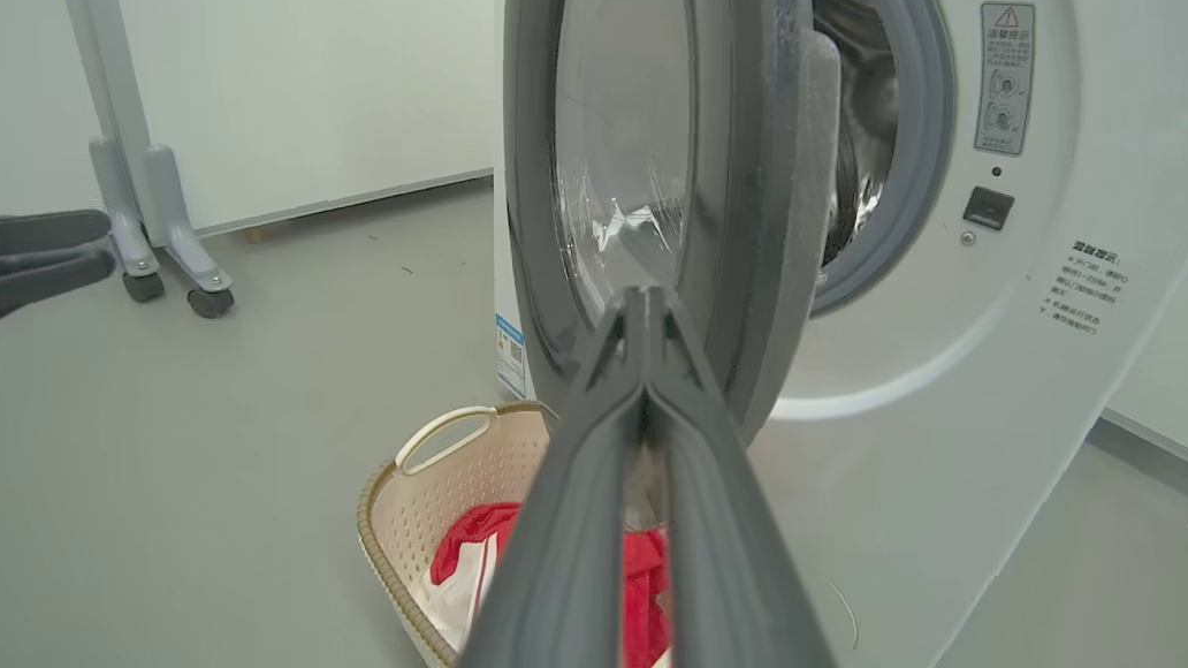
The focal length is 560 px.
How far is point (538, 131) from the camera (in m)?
0.541
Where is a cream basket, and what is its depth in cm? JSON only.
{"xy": [420, 493], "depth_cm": 54.5}
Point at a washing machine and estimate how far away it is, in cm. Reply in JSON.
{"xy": [891, 70], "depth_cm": 34.3}
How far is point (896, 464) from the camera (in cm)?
39.9
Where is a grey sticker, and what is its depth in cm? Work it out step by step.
Pixel: (1008, 38)
Edges: (1002, 153), (1008, 3)
Span in pixels = sqrt((1008 - 1002)^2 + (153 - 3)^2) = 150 px
Physical span: about 7.9 cm
Distance from the camera = focal length * physical span / span in pixels = 560 * 7.9 / 150 = 29.5 cm
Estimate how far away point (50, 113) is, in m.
0.891
